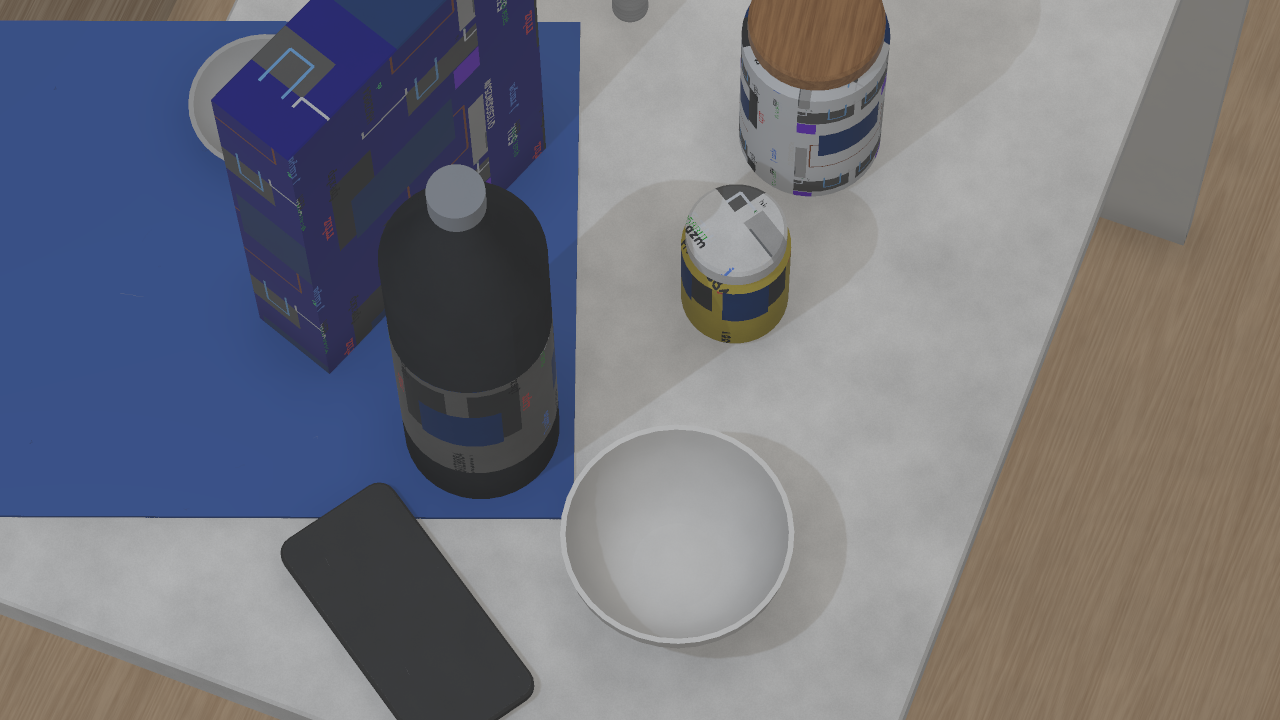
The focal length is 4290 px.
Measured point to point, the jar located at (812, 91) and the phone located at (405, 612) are 0.4 m apart.
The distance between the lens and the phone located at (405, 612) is 2.4 m.
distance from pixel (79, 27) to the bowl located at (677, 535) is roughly 0.5 m
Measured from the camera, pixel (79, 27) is 2.5 m away.
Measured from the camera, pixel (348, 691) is 2.4 m away.
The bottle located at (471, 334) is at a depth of 2.2 m.
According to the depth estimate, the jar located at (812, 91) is 2.4 m from the camera.
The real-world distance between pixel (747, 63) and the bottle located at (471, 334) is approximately 0.3 m.
